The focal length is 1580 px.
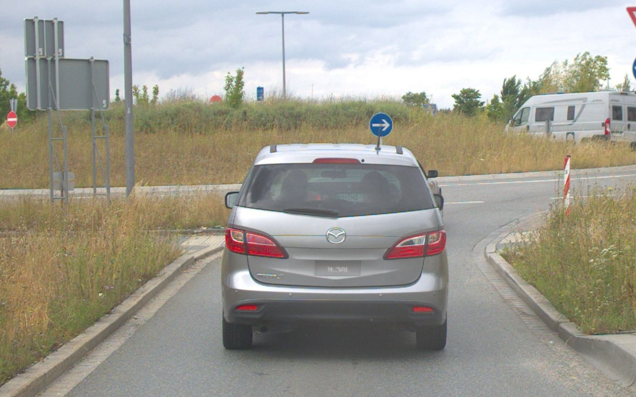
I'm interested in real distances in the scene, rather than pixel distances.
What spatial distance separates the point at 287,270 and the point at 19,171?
27585 millimetres

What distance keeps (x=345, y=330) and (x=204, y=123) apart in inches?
1267

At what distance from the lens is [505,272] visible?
1887 centimetres

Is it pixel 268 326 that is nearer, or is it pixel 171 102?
pixel 268 326

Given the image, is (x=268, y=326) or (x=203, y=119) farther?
(x=203, y=119)

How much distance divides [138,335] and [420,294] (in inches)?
117

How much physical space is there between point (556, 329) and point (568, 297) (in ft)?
2.54

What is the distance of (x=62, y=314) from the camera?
41.0 feet

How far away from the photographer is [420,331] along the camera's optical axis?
1188 centimetres

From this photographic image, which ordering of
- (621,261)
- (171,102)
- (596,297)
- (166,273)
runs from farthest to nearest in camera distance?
(171,102), (166,273), (621,261), (596,297)

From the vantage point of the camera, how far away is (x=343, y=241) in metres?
11.4

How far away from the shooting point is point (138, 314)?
46.4 feet

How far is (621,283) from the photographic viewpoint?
14.1 meters

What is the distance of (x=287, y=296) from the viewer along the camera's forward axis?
37.4 feet

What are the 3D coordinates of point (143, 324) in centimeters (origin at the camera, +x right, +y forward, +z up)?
(-154, 1399, -111)

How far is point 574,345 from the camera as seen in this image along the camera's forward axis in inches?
507

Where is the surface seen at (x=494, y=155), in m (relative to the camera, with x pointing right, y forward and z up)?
(4.73, 42.22, 1.13)

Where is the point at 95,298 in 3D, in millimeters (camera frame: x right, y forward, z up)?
(-1961, 13966, -876)

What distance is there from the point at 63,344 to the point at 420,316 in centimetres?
262

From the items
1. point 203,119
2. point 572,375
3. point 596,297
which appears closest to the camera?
point 572,375

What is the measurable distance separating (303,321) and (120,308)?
2.68 meters

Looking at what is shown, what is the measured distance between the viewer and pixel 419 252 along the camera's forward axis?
1145 centimetres
